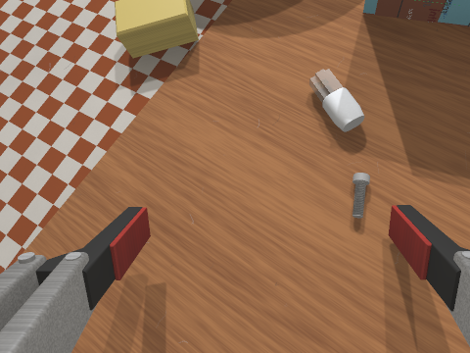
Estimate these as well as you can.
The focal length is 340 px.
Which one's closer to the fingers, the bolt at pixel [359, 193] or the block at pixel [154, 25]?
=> It would be the bolt.
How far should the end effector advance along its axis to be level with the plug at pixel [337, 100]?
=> Something like 3.6 cm.
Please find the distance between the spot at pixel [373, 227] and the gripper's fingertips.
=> The spot at pixel [373, 227] is 5.0 cm away.
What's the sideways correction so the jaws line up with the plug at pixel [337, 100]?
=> Looks like 3.4 cm right.
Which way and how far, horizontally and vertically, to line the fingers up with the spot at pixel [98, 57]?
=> Just 11.2 cm left and 7.2 cm up.
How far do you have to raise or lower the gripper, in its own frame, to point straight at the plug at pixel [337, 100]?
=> That's 5.0 cm up, gripper frame.
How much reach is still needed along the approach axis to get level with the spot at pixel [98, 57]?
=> 9.5 cm in the pointing direction.
